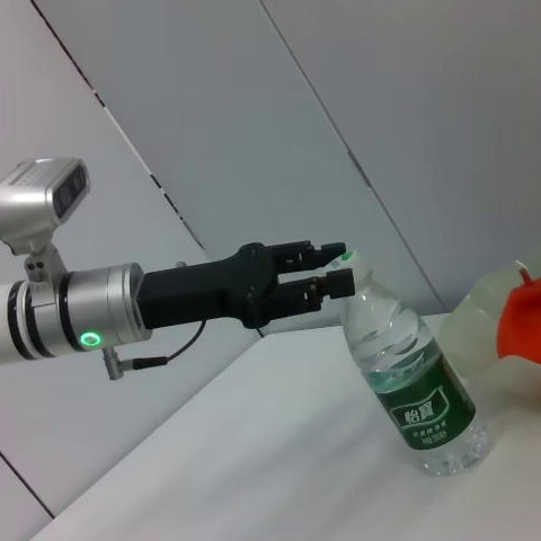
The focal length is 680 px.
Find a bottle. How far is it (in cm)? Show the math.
Location: (398, 355)
Endpoints: (339, 258), (465, 468)
Size in pixels = √((465 - 339)² + (468 - 258)²) = 245 px
Real size ≈ 18.3 cm
Distance from the camera = focal length × real size / size in pixels = 680 × 18.3 / 245 = 50.8 cm
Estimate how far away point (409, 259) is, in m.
0.80
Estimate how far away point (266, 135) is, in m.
0.83
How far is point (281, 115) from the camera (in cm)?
79.7
